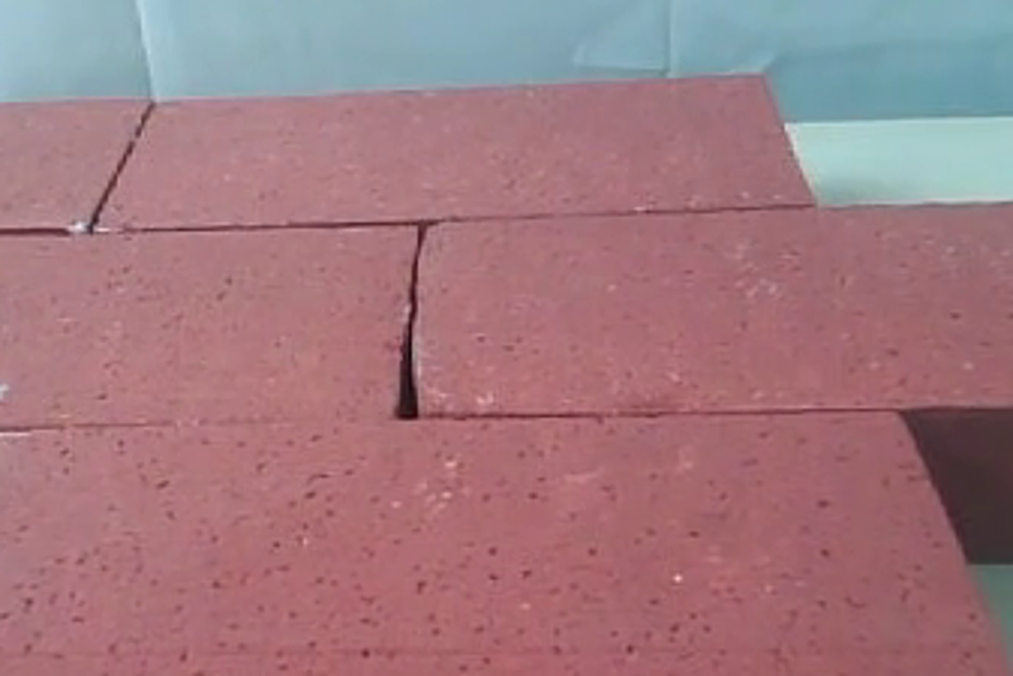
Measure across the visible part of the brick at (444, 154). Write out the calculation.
True span ≈ 23.2 cm
Edges: (125, 168), (786, 140)
Span in the image = √((786 - 125)² + (168 - 140)²) = 662 px
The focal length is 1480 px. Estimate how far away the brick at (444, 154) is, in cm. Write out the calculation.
Depth = focal length · true span / span in the image = 1480 · 23.2 / 662 = 51.9 cm
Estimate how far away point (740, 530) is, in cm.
33.9
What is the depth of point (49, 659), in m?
0.32
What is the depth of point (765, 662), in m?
0.30
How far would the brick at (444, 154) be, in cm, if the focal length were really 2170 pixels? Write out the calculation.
Depth = focal length · true span / span in the image = 2170 · 23.2 / 662 = 76.0 cm
